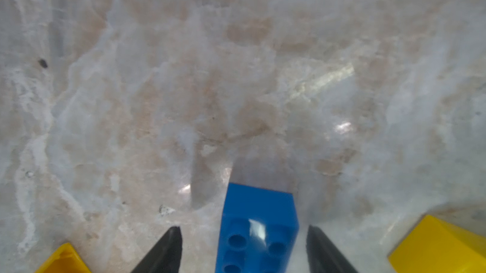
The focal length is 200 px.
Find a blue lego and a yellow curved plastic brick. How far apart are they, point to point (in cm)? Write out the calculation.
Blue lego: at (260, 225), depth: about 8.1 cm
Yellow curved plastic brick: at (453, 266), depth: about 8.7 cm
Gap across the image: about 8.7 cm
Depth gap = 8.7 - 8.1 = 0.6 cm
Total distance = sqrt(gap across the image^2 + depth gap^2) = sqrt(8.7^2 + 0.6^2) = 8.7 cm
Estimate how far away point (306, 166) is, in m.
0.093
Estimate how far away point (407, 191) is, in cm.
9.3
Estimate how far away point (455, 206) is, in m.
0.094
